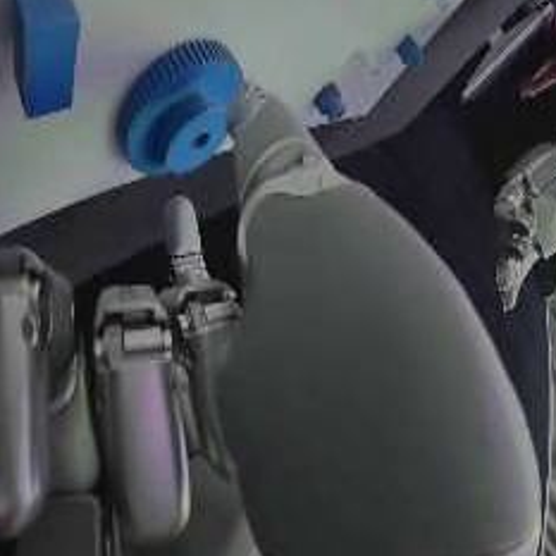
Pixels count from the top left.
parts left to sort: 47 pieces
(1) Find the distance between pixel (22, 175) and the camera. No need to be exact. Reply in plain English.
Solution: Pixel (22, 175) has a depth from the camera of 100 mm.
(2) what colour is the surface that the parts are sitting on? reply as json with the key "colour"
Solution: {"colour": "white"}
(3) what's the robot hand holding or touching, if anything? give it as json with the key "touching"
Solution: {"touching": "gear"}
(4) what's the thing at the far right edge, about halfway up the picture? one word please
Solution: hand
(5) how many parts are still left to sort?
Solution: there are 47 pieces left to sort.
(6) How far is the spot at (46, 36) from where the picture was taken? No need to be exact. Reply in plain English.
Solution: From the viewpoint of this photo, the spot at (46, 36) is 48 mm away.
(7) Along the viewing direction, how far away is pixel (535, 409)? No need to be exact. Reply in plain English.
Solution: From where the picture was taken, pixel (535, 409) is about 1403 mm away.
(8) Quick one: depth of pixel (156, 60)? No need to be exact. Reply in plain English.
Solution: From where the picture was taken, pixel (156, 60) is about 107 mm away.
